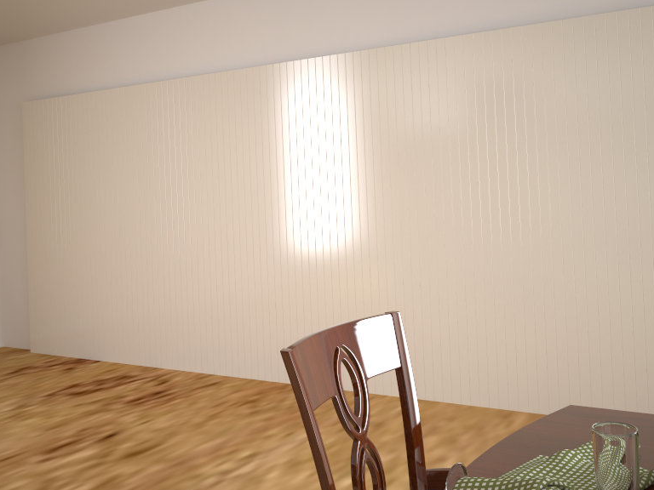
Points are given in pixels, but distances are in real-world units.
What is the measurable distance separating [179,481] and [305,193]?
189cm

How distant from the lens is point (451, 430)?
3663 mm

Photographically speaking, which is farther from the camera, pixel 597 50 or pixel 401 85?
pixel 401 85

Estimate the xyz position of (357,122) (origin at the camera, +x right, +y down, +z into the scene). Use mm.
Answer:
(173, -698, 4260)

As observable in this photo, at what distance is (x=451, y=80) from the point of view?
3.95 meters

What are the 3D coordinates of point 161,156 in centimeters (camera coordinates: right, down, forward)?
(-112, -60, 505)

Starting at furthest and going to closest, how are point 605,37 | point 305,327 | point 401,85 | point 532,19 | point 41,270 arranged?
point 41,270, point 305,327, point 401,85, point 532,19, point 605,37

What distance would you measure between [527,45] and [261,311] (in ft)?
7.30

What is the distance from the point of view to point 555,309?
12.4 feet

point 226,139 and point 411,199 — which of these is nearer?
point 411,199

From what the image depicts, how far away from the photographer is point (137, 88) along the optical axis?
5.11 m

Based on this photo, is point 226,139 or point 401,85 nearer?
point 401,85

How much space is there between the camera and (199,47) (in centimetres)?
489

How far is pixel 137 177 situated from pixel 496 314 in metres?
2.63

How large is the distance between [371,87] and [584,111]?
117cm

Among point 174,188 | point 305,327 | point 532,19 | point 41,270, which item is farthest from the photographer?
point 41,270

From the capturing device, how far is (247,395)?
442 centimetres

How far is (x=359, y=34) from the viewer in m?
4.28

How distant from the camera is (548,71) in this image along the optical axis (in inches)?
145

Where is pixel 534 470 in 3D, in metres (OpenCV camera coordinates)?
(0.27, 0.29, 1.03)

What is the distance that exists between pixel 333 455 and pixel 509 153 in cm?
171

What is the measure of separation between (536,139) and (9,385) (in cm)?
356

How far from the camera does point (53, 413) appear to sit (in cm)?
420
